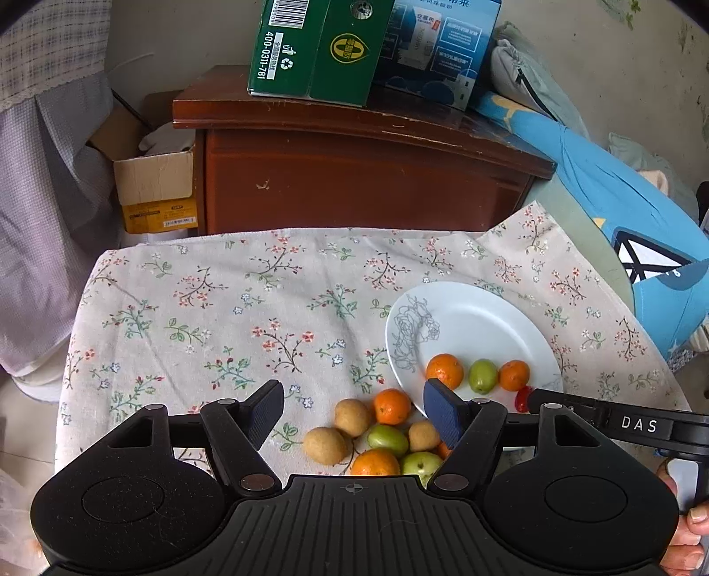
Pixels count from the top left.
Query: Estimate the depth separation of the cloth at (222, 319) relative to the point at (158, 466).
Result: 9.0 inches
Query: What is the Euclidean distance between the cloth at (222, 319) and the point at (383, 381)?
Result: 6.2 inches
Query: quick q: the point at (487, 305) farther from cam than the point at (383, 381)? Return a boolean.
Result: true
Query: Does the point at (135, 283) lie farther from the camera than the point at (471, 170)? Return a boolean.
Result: false
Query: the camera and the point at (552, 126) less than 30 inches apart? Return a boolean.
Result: true
